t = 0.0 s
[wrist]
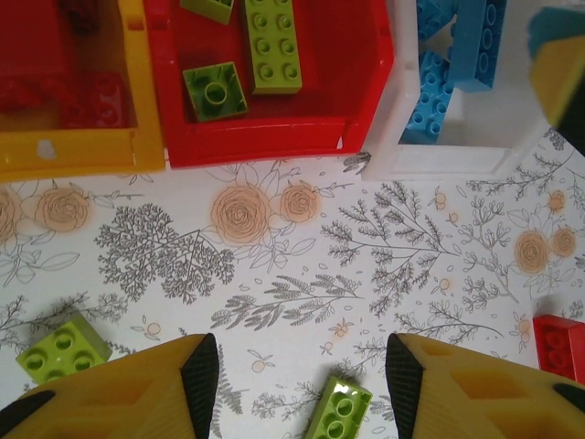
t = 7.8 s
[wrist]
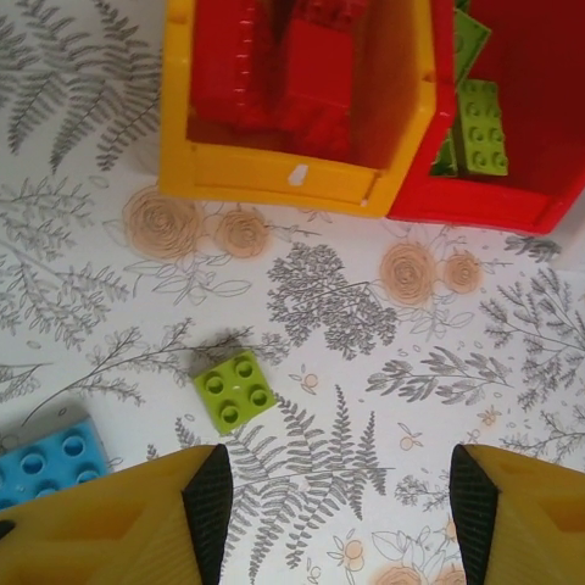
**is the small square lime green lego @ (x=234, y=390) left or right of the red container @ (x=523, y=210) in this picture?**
Left

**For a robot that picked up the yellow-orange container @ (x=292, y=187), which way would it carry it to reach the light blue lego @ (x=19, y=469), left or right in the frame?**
Left

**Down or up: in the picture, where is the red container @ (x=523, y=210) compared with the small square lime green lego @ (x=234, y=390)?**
Up

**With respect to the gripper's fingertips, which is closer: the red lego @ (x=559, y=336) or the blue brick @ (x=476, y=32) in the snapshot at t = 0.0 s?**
The blue brick

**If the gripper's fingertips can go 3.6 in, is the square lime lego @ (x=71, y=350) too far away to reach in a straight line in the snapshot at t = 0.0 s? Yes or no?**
Yes

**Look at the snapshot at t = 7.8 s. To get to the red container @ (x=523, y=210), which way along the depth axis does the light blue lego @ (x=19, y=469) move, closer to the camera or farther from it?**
Farther

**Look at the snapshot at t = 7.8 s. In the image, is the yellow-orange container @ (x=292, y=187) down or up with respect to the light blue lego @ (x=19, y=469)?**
Up

